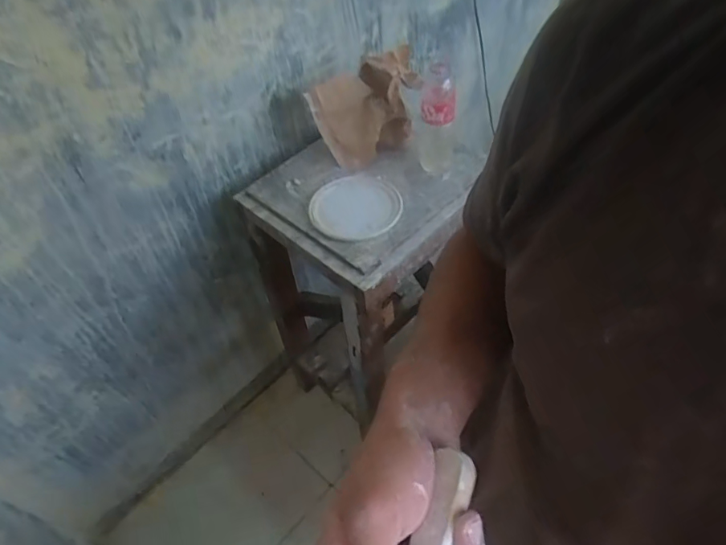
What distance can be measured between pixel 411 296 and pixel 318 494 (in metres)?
0.64

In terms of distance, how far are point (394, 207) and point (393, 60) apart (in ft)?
1.10

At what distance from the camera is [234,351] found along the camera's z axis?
1423 mm

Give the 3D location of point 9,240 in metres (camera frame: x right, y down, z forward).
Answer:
(-0.582, -0.052, 0.816)

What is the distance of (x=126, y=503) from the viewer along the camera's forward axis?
1374mm

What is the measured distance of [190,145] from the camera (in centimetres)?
100.9

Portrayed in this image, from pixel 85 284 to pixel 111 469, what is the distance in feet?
1.83

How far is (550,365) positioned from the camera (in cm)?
27.4

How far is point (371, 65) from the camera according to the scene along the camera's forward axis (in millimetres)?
1037

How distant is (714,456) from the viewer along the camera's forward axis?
0.679ft

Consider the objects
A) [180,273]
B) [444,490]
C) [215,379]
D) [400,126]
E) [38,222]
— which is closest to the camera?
[444,490]

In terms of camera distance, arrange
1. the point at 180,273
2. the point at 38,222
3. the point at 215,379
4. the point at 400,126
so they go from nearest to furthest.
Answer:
the point at 38,222
the point at 400,126
the point at 180,273
the point at 215,379

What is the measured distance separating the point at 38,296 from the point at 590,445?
0.97 meters

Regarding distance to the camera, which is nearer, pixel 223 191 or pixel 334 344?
pixel 223 191

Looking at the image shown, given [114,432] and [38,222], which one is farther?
[114,432]

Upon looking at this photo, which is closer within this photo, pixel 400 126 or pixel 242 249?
pixel 400 126

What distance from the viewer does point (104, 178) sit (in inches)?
35.91

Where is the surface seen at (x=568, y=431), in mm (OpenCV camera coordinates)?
(117, 90, 281)

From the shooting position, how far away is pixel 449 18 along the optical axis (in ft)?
5.06

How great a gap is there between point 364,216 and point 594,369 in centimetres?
73.3

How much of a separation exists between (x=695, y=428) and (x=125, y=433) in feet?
4.32

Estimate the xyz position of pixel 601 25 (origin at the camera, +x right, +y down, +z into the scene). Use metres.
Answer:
(0.108, -0.112, 0.226)

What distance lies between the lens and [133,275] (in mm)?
1056
